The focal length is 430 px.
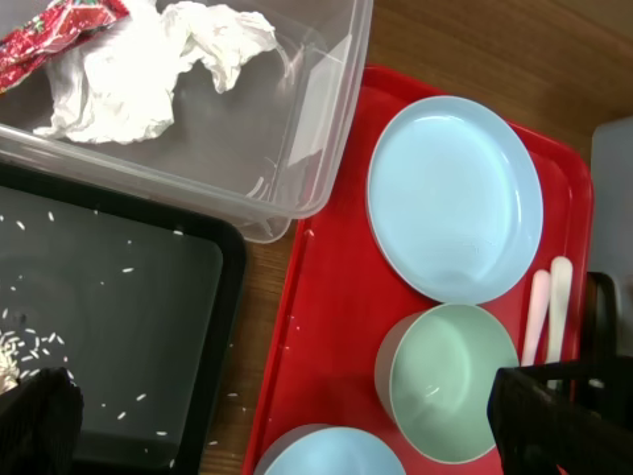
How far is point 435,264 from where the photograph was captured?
1.275 feet

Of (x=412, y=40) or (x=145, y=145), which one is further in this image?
(x=412, y=40)

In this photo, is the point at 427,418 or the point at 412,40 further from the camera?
the point at 412,40

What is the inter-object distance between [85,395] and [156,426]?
2.08 inches

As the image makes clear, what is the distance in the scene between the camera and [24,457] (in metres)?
0.07

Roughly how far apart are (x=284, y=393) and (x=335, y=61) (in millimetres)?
243

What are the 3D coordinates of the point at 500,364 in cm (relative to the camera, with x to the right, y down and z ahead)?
(15.2, 10.6, 36.6)

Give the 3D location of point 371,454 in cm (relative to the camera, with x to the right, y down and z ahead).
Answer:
(3.9, 15.6, 30.9)

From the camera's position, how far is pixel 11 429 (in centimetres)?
6.9

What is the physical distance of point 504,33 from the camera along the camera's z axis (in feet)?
1.49

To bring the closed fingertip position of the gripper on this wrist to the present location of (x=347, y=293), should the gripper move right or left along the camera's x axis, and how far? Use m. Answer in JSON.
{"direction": "right", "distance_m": 0.033}

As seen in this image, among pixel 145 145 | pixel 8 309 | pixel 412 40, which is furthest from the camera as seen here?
pixel 412 40

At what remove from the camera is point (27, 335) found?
0.27 metres

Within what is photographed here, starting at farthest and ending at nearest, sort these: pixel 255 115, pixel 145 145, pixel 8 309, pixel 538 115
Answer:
pixel 538 115 > pixel 255 115 > pixel 145 145 > pixel 8 309

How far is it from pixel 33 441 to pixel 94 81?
0.888 ft

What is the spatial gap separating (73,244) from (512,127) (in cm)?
40.0

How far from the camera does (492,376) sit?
36.8 cm

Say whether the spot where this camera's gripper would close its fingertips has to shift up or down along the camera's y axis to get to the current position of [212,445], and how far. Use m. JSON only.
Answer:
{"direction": "down", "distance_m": 0.116}

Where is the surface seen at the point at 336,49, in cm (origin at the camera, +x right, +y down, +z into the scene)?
(1.3, -12.6, 28.9)

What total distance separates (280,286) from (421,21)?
28.8 cm

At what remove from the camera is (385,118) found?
38.7 centimetres

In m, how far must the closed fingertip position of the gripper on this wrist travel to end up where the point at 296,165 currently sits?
0.23

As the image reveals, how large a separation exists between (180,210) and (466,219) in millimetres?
259

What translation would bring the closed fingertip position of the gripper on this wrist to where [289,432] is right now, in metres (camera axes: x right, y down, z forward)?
(-0.013, 0.112, 0.225)

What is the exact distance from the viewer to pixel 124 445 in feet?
0.92

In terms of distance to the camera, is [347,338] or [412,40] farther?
[412,40]

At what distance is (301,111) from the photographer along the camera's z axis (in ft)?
1.11
